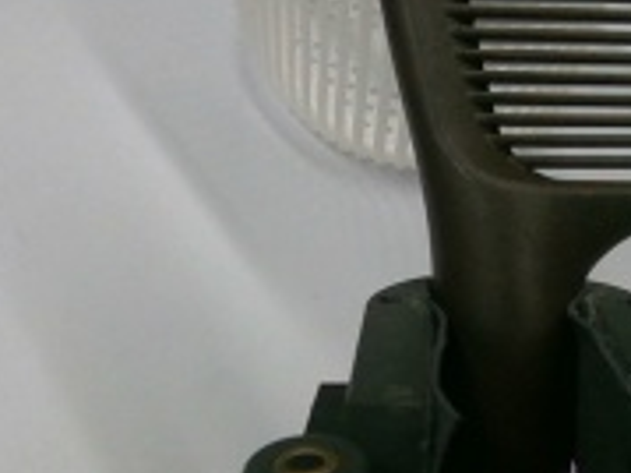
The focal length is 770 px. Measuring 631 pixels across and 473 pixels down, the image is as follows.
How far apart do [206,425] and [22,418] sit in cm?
4.8

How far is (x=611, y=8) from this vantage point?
89 millimetres

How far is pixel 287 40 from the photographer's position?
0.802ft

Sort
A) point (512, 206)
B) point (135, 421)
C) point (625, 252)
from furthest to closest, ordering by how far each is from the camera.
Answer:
1. point (625, 252)
2. point (135, 421)
3. point (512, 206)

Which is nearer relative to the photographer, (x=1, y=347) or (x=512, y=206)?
(x=512, y=206)

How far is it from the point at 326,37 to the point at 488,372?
15.8cm

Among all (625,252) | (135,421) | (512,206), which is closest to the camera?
(512,206)

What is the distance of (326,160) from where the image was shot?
0.864 ft

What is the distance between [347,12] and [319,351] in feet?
0.307

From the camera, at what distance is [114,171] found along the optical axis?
0.860 feet

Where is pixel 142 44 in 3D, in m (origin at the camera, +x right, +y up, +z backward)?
(-0.060, 0.069, -0.296)

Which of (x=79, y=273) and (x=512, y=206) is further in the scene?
(x=79, y=273)

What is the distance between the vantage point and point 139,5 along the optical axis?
1.009 feet

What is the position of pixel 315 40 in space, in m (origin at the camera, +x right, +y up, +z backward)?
(0.001, 0.057, -0.231)

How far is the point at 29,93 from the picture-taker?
0.925 feet

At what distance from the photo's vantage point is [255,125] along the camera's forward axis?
0.273 metres

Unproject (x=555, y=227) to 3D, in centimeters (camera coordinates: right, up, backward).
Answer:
(2.7, 0.1, -8.2)

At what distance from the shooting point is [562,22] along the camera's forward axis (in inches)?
3.51

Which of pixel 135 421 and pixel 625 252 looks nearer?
pixel 135 421

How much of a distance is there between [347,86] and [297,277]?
59 millimetres

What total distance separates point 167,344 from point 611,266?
0.138 m

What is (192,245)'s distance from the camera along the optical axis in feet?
0.803
